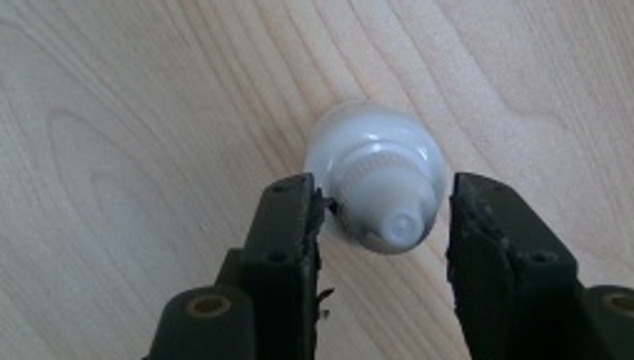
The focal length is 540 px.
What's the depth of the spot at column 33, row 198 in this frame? 16cm.
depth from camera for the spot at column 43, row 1 15cm.
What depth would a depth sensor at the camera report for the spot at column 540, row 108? 16cm.
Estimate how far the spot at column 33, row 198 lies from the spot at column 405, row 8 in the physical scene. 12cm.
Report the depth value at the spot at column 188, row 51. 16cm.
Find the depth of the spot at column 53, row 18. 15cm.
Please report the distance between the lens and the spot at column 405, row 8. 15cm.
